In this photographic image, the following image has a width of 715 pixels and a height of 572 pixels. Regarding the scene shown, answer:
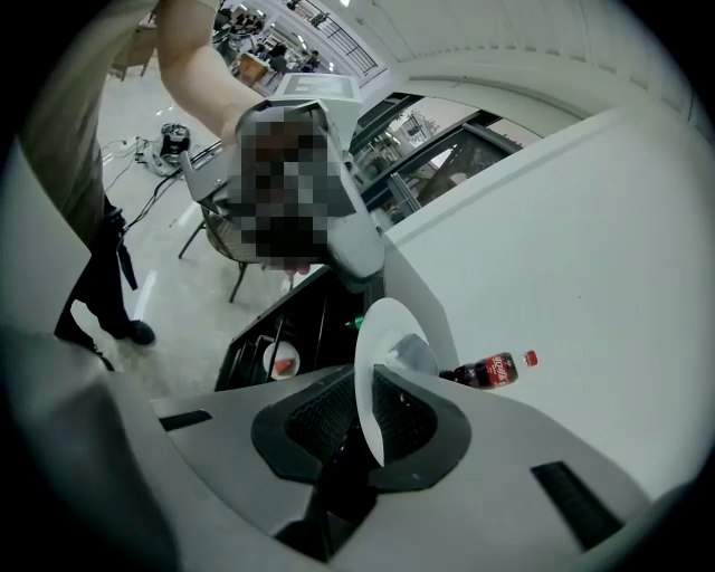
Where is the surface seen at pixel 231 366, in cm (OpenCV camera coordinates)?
(-69.4, 43.0, 69.1)

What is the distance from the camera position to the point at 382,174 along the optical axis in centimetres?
136.9

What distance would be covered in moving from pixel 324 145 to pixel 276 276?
52.65 inches

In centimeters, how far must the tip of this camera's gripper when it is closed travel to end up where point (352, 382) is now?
1.3

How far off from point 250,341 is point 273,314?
1.086 ft

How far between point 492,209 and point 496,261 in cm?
21.5

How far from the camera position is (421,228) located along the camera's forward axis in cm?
67.4

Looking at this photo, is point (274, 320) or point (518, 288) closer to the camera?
point (518, 288)

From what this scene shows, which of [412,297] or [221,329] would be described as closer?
[412,297]

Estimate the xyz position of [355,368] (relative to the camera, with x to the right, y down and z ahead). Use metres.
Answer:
(-0.006, 0.053, 0.100)

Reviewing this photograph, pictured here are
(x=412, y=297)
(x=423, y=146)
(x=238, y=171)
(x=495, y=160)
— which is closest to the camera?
(x=238, y=171)

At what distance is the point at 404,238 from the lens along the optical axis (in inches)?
28.09

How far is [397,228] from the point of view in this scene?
746 millimetres

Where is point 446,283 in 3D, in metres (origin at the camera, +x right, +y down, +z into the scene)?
(0.277, -0.005, 0.543)

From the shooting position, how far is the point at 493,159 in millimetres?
822

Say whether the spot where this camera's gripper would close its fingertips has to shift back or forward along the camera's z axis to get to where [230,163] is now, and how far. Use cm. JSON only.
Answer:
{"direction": "back", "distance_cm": 2.1}

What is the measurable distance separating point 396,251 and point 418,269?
1.140 ft

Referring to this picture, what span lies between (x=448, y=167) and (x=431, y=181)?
0.596ft

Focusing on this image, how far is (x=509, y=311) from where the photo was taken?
1.265 ft

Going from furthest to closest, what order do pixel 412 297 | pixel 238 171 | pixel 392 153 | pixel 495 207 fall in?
pixel 392 153 → pixel 495 207 → pixel 412 297 → pixel 238 171

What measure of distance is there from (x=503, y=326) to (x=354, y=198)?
1.687 feet

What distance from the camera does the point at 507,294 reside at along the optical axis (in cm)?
40.3

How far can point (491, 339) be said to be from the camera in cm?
39.4

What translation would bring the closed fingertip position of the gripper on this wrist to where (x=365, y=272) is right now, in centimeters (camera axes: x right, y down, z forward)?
(0.8, -6.1, 0.1)

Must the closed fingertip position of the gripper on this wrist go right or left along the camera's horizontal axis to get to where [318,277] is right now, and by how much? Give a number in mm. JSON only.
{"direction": "left", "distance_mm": 92}

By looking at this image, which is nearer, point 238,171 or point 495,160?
point 238,171

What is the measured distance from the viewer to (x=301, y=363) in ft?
2.050
